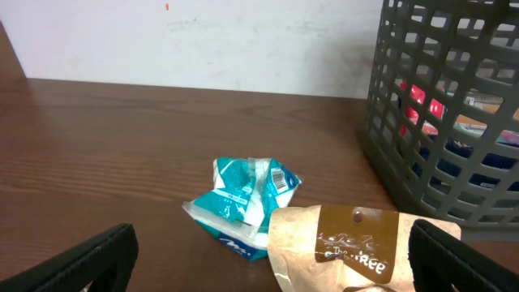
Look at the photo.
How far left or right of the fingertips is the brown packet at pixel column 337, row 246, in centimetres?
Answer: 6.7 cm right
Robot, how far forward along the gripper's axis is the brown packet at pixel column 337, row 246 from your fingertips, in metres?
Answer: 0.096 m
